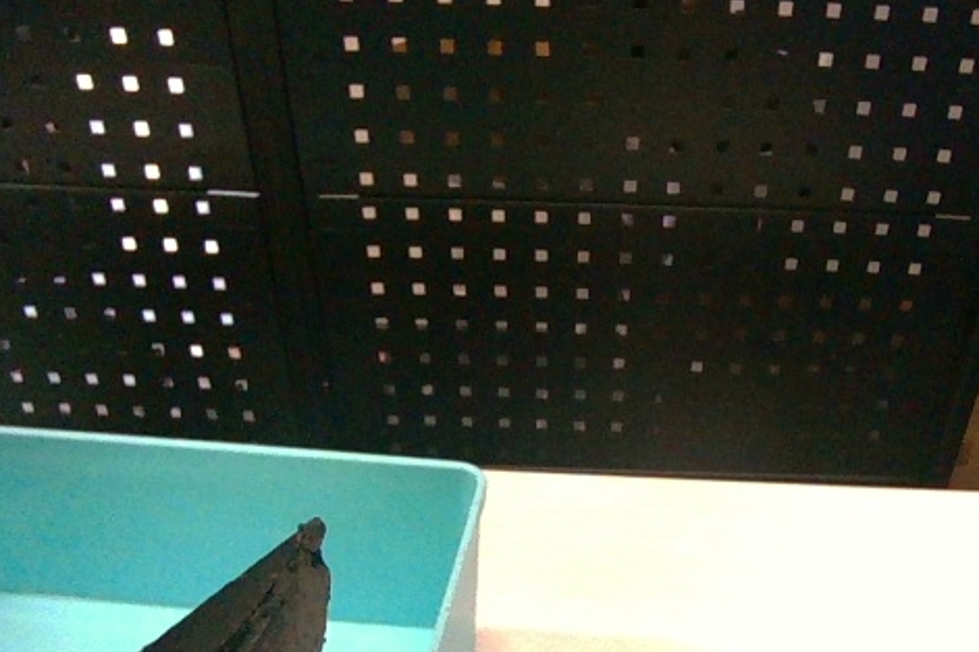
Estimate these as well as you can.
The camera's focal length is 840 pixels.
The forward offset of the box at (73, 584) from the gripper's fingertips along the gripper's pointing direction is 23.3 centimetres.
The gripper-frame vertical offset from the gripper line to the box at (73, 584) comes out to 23.2 centimetres down.
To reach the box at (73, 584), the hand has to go left.
